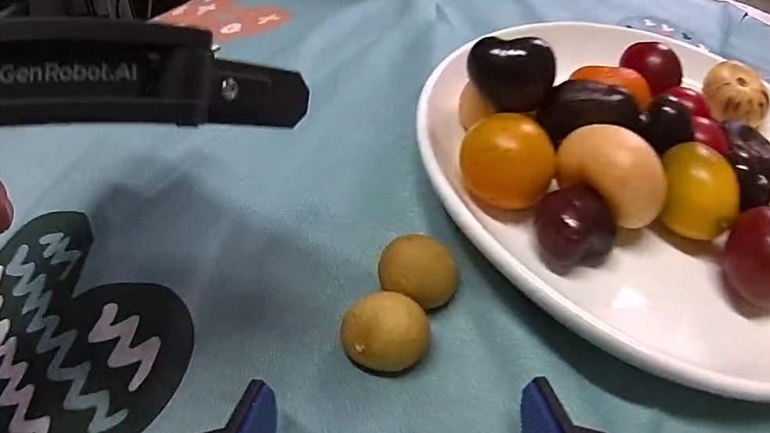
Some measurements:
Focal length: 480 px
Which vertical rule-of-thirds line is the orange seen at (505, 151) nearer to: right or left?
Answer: right
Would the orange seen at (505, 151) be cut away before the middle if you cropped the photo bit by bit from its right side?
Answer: yes
